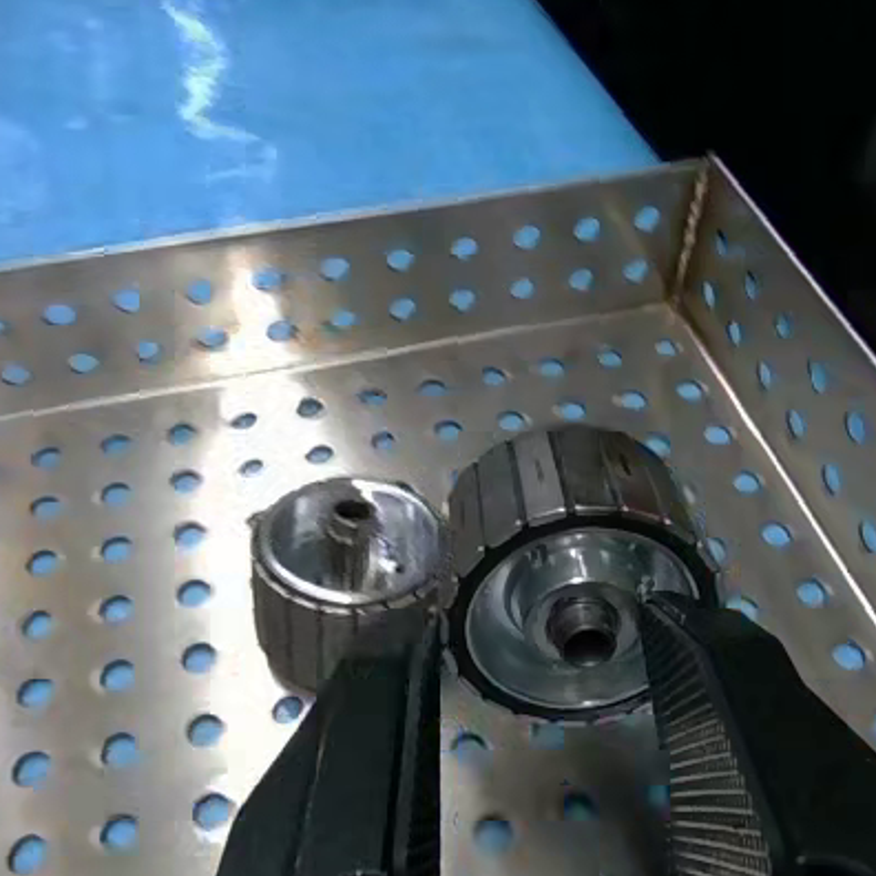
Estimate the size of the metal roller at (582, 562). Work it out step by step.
Real span ≈ 4.1 cm
Endpoints: (582, 428), (582, 717)
Span in pixels = 717 - 428 = 289 px
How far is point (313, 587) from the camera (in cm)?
14.8
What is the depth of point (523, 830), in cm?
14.3
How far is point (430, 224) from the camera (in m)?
0.20
